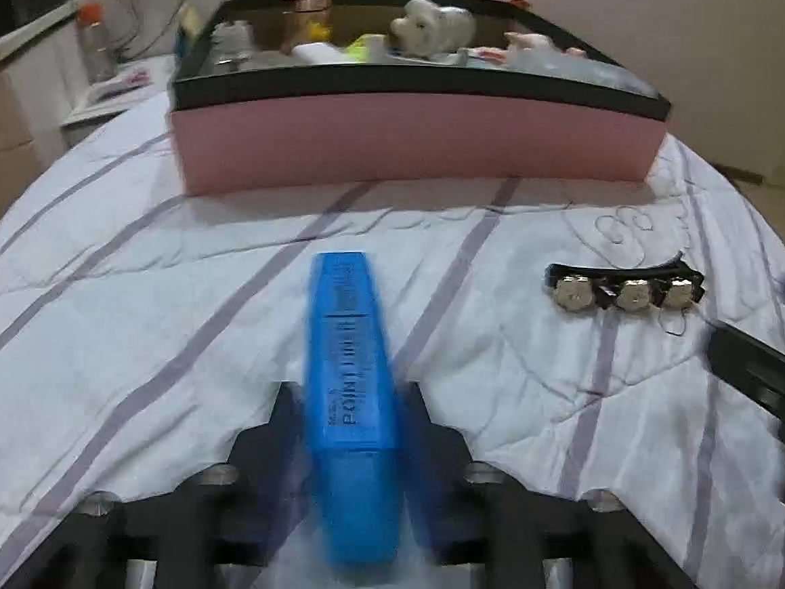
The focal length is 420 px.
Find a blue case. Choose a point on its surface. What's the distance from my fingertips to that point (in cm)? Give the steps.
Where the fingertips would meet: pixel (343, 396), depth ≈ 13.1 cm
Blue case: pixel (353, 438), depth ≈ 10.1 cm
Forward = object depth - fingertip depth = 10.1 - 13.1 = -3.0 cm
Right of the fingertips ≈ 0.2 cm
Down from the fingertips ≈ 0.4 cm
Total distance = √(forward² + right² + down²) = √((-3.0)² + 0.2² + 0.4²) = 3.0 cm
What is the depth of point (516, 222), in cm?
17.7
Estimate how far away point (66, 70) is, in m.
0.825
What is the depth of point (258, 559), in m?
0.065
